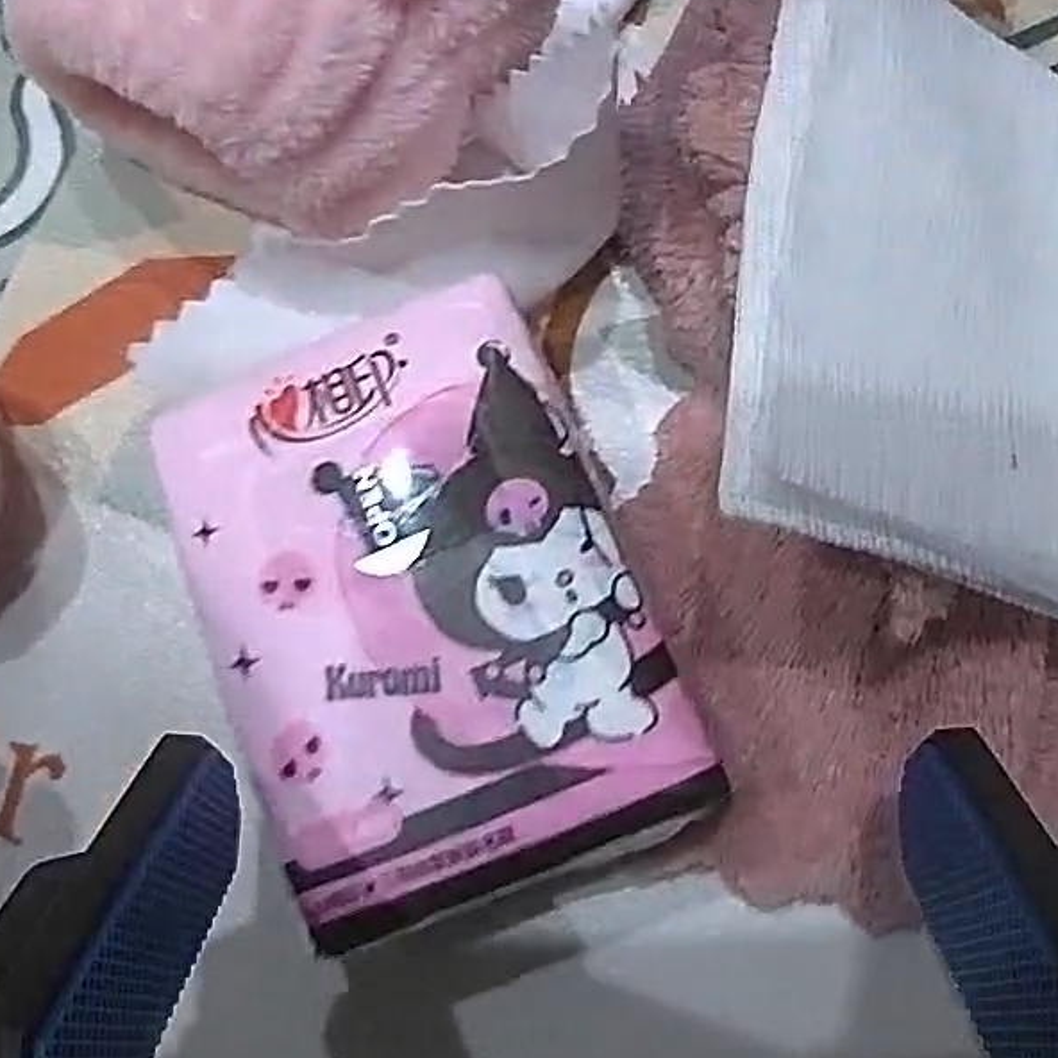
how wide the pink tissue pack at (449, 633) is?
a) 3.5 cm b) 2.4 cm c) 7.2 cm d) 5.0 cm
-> d
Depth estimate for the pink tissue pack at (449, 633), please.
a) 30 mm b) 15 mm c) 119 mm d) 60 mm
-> c
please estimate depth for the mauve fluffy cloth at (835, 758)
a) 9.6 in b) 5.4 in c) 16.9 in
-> b
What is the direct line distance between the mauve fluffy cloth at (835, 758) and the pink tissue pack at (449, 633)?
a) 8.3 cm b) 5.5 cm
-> b
